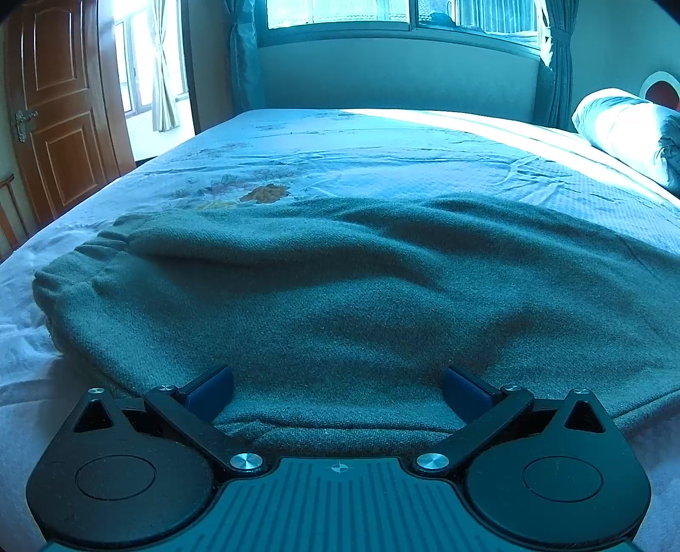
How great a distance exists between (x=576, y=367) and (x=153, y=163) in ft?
2.303

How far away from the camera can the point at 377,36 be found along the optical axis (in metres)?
1.197

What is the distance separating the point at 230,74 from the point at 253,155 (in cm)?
118.8

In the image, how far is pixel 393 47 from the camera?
1.216 metres

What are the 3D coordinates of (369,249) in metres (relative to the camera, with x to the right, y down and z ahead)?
(0.018, -0.028, 0.192)

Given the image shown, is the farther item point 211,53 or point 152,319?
point 211,53

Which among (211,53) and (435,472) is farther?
(211,53)

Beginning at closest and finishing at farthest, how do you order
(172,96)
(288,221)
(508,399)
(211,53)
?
1. (508,399)
2. (288,221)
3. (211,53)
4. (172,96)

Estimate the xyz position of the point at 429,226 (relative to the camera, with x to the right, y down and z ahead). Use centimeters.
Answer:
(6.2, -4.8, 21.3)

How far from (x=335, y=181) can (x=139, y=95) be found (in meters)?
3.844

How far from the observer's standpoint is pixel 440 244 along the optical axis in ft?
0.675

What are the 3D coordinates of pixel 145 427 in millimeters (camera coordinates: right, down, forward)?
(-60, 41, 79)

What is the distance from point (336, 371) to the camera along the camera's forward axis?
0.137 meters

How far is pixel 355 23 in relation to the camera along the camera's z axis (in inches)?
46.26

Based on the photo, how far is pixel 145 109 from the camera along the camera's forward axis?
2657 millimetres

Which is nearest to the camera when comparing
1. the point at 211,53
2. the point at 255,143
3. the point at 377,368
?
the point at 377,368

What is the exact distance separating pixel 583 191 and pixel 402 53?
53.93 inches

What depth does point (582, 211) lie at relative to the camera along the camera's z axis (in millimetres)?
291

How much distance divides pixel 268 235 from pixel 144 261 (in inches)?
3.38

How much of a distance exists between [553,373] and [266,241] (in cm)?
18.1

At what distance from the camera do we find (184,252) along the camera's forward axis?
0.184 meters

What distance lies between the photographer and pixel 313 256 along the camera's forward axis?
0.190m

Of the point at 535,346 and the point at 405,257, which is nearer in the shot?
the point at 535,346
